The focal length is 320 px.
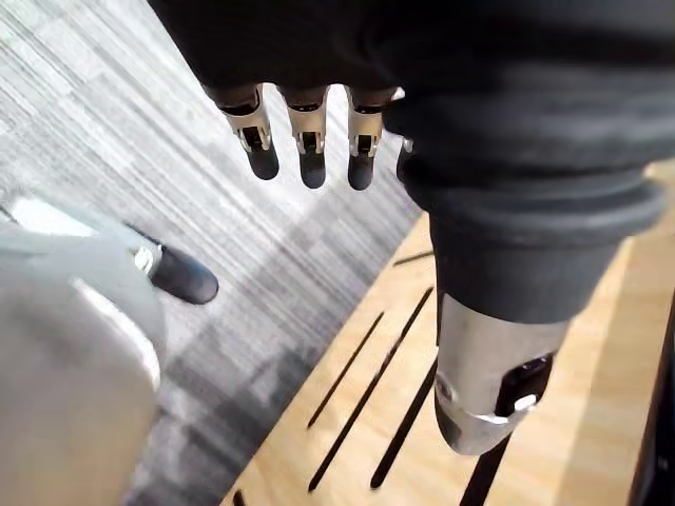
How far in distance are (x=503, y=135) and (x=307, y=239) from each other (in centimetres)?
69.5

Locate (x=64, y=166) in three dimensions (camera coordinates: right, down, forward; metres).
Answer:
(-0.490, -0.167, 0.556)

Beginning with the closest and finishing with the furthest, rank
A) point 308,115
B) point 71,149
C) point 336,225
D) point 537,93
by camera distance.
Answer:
point 537,93 < point 308,115 < point 71,149 < point 336,225

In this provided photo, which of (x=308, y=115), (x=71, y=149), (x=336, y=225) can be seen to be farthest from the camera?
(x=336, y=225)

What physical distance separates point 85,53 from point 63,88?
82 millimetres

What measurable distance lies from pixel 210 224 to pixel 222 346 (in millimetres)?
245

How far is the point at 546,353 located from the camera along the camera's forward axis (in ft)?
0.261

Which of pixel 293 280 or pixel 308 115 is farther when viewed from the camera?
pixel 293 280

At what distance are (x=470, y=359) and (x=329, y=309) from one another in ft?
2.192

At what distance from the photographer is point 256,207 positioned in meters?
0.689

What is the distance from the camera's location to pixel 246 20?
0.066 metres

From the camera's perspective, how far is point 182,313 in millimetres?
609

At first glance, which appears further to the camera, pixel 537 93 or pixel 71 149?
pixel 71 149

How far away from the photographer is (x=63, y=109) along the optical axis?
567mm

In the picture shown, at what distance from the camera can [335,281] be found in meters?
0.759

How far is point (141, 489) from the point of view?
56.0 centimetres

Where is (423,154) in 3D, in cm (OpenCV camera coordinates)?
(1.5, -2.1, 6.3)

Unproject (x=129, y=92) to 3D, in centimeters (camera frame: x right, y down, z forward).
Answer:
(-41.4, -32.4, 61.1)

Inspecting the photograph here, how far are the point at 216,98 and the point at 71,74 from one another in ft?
2.334

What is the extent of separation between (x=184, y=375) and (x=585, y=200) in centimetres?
68.3

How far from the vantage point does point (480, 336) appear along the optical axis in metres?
0.081

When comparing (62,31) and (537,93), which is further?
(62,31)

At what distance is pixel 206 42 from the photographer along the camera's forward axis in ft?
0.244
